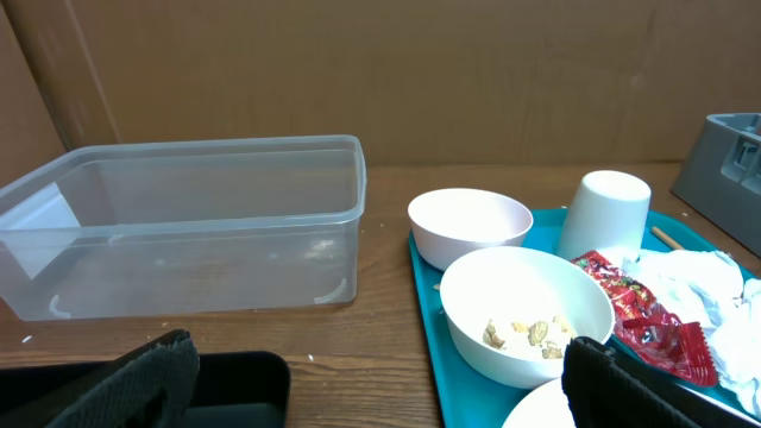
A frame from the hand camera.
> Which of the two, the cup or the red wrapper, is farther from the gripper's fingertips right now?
The cup
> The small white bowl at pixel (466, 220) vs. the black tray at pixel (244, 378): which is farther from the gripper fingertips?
The small white bowl
